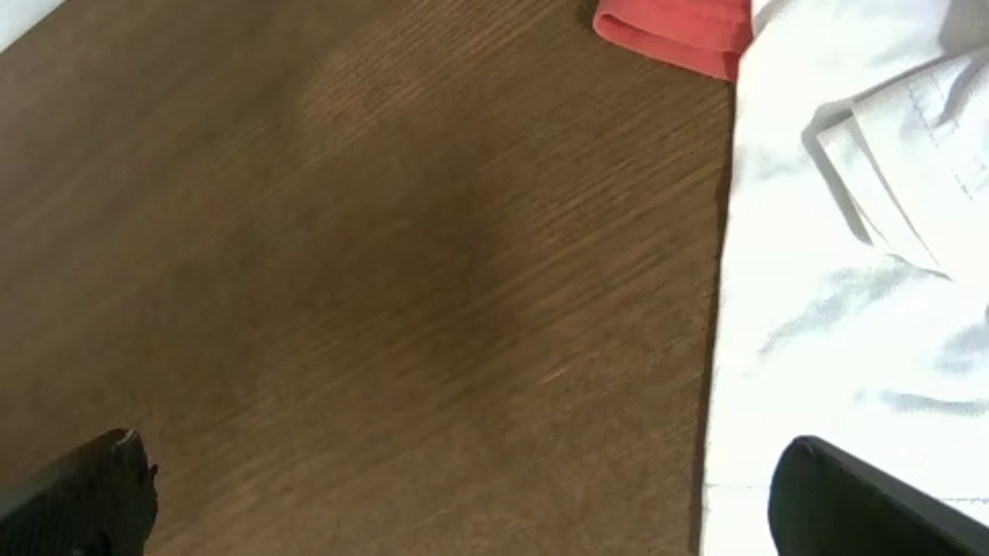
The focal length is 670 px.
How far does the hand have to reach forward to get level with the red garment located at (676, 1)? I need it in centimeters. 14.2
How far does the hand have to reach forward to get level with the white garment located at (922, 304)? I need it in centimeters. 7.6
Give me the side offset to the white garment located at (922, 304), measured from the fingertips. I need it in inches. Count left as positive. -4.7
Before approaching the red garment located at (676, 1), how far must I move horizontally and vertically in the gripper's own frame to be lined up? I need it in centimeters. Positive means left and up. (-6.5, 4.9)
